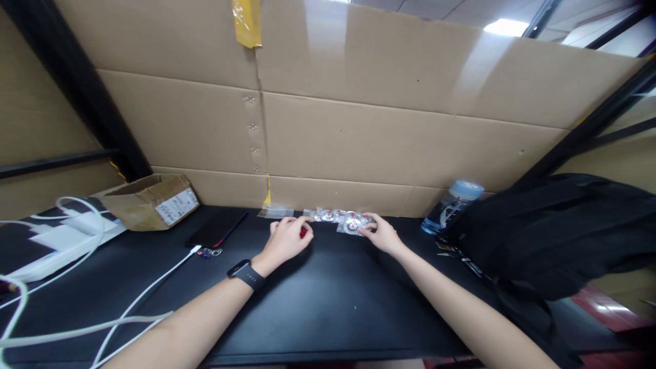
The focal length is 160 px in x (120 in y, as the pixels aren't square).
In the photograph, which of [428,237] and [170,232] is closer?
[170,232]

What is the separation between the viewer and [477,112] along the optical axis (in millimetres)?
393

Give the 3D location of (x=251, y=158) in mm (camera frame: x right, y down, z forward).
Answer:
(-228, -88, 437)

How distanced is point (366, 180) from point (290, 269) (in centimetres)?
37.1

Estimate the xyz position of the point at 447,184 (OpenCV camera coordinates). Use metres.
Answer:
(0.373, 0.008, 0.531)

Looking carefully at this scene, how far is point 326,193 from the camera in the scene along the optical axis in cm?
53.9

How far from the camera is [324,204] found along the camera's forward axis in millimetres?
563

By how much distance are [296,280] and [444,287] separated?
290 millimetres

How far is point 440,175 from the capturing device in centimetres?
50.9

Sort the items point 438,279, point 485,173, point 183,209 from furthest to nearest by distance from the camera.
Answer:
point 485,173 > point 183,209 > point 438,279

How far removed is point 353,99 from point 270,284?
55.9cm

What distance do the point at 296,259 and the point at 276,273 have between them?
0.058 metres

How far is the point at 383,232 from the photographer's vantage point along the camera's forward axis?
1.307ft

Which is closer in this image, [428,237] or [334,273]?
[334,273]

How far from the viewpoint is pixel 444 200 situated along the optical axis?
1.631ft

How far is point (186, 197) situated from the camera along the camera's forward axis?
0.472 metres

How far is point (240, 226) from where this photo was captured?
45.7 cm

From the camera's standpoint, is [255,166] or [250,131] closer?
[250,131]

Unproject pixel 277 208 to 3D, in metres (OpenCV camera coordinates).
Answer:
(-0.200, 0.119, 0.554)

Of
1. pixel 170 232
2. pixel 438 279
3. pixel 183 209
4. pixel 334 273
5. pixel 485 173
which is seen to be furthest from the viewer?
pixel 485 173

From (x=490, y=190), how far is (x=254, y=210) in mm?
816

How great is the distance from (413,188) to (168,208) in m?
0.707

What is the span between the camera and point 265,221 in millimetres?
500
